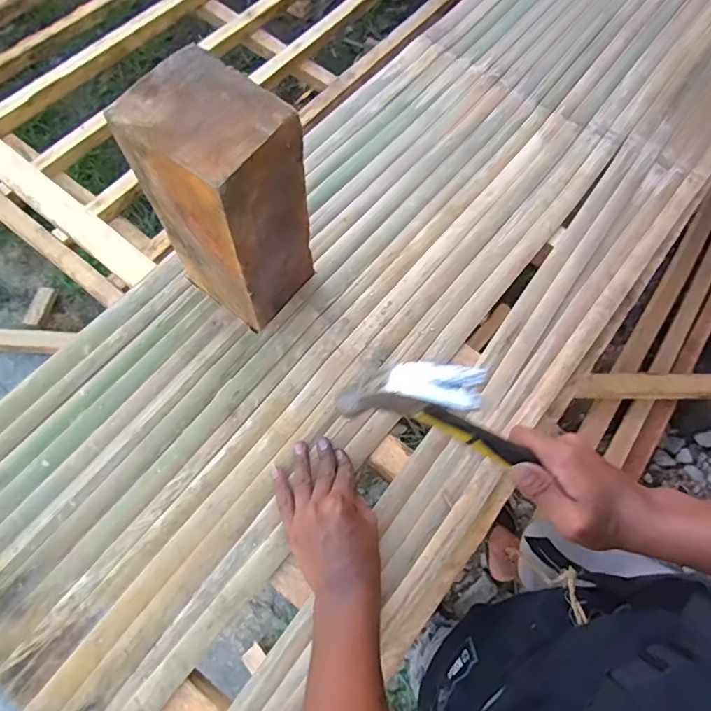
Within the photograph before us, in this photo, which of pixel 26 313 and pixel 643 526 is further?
pixel 26 313

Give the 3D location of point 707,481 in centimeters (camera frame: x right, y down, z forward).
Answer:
(93.5, 33.3, 133.0)

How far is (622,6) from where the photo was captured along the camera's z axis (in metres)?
0.824

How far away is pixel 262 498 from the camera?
0.511m

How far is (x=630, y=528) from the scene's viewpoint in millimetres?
382

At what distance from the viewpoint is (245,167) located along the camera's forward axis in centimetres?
37.2

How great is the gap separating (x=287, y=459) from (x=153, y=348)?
195 millimetres

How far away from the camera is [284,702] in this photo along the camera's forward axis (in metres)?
0.434

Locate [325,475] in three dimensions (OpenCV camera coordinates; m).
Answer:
(-0.029, 0.118, 0.491)

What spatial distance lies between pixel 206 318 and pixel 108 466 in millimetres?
188

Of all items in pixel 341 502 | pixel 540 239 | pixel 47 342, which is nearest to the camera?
pixel 341 502

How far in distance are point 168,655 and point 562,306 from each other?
54.6 cm

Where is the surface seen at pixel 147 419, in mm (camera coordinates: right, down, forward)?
(-222, 68, 535)

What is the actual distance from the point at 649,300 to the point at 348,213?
1295 mm

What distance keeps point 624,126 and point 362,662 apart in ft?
2.513

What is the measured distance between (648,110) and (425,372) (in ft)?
2.232

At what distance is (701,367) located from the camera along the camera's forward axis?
4.772ft

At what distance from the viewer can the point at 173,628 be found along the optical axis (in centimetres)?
46.1

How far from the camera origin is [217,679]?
3.581 ft

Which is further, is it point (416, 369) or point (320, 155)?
point (320, 155)

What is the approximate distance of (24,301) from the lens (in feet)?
4.746

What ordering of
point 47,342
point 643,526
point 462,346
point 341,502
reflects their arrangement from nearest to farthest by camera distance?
point 643,526
point 341,502
point 462,346
point 47,342
